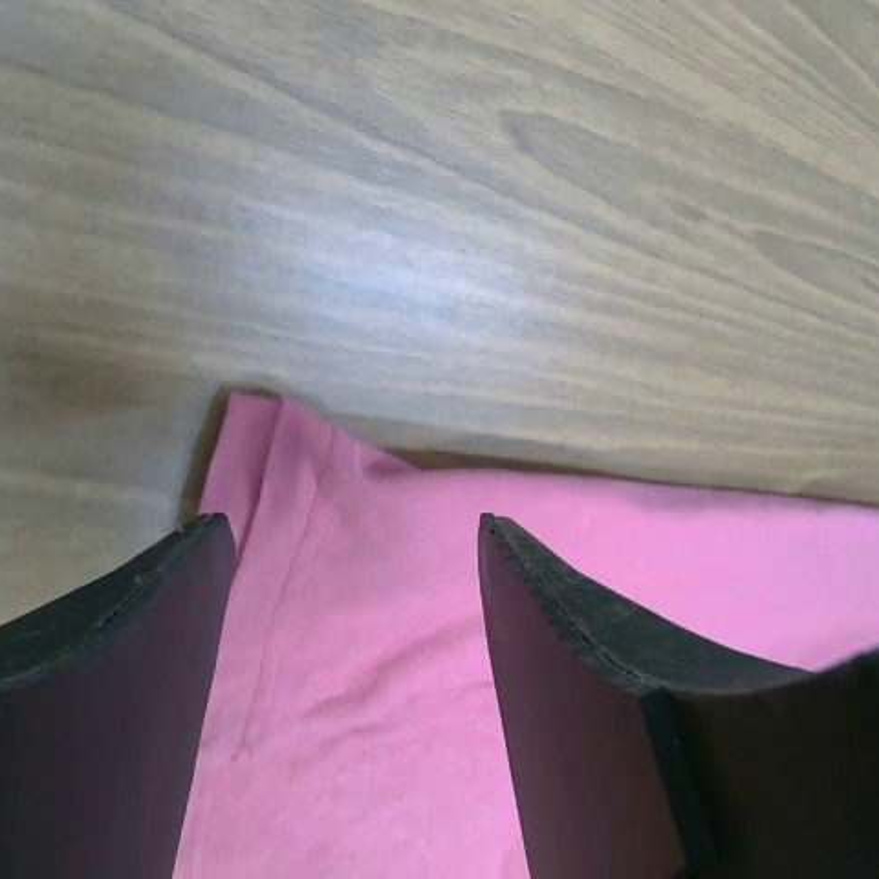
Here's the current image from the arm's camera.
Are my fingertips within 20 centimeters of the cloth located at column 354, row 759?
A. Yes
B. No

A. Yes

